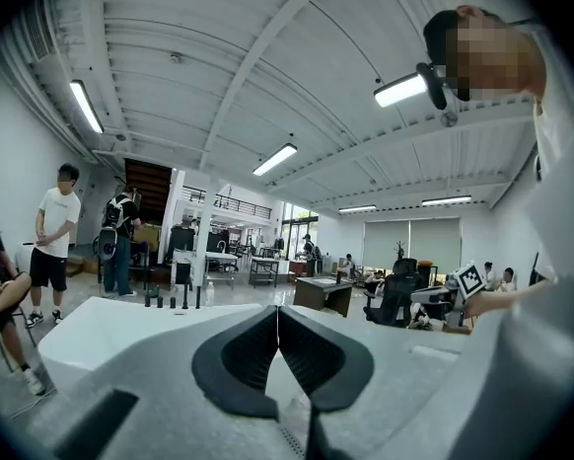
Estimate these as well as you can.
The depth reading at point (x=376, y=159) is 2.34 metres.
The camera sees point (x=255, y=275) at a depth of 3.75 metres.
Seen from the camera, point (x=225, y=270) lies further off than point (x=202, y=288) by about 0.96 metres.
